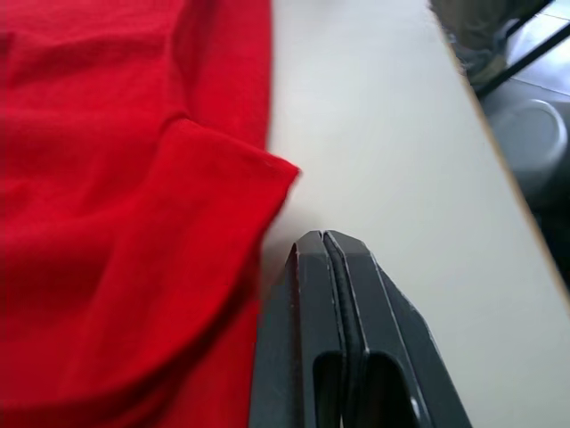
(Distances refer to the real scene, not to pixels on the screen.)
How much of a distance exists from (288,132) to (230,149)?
0.145 feet

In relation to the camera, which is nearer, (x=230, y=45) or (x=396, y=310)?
(x=396, y=310)

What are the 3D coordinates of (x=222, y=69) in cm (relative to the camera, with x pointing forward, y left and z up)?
(15.6, 2.8, 6.4)

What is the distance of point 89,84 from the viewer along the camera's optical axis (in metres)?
0.151

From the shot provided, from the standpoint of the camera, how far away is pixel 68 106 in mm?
143

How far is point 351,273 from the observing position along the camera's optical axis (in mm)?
69

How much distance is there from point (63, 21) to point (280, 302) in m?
0.190

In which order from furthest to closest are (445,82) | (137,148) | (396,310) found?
(445,82), (137,148), (396,310)

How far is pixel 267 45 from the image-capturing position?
0.166 metres

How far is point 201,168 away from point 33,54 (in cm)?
11.6

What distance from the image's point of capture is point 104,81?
5.95 inches

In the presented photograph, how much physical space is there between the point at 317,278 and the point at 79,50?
0.161m

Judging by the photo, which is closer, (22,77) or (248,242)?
(248,242)

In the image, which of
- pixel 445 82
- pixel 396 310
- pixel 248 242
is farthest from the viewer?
pixel 445 82

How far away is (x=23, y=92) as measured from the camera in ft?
0.481

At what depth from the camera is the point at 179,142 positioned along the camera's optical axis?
0.112 meters

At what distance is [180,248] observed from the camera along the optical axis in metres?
0.090

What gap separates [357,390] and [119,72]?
0.158 metres

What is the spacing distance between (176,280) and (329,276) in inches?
1.55

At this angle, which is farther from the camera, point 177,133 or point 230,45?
point 230,45

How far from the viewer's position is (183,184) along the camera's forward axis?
0.333 feet

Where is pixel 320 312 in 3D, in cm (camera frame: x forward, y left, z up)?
(6.2, -0.6, -1.7)

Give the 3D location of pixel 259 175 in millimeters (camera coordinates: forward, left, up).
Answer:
(101, 7, 11)
